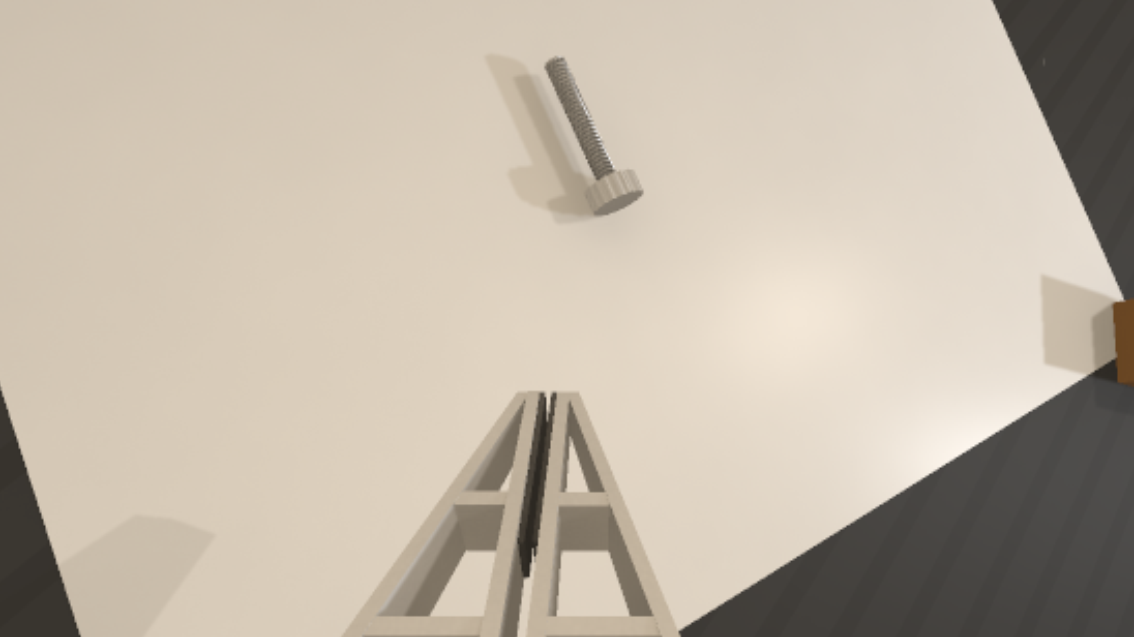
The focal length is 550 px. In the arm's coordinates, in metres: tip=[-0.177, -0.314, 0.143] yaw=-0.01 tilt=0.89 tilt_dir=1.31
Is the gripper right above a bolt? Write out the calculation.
Bolt: at (609, 183)
Going straight down, the gripper lands at: (499, 419)
Offset right in the image ≈ 0.030 m
Offset up in the image ≈ 0.077 m
Image right, in the arm's axes = (cos(yaw), sin(yaw)) = (cos(-0.01), sin(-0.01)) = (1.000, -0.010)
Image up, in the arm's axes = (-sin(yaw), cos(yaw)) = (0.010, 1.000)
Move = offset right · image right + offset up · image up = 0.030 · (1.000, -0.010) + 0.077 · (0.010, 1.000) = (0.031, 0.077) m
New position = tip + move = (-0.177, -0.314) + (0.031, 0.077) = (-0.146, -0.237) m
Distance to move = √(0.031² + 0.077²) = 0.083 m
Lined up (within 0.02 m)? 0.083 ≥ 0.02, so no
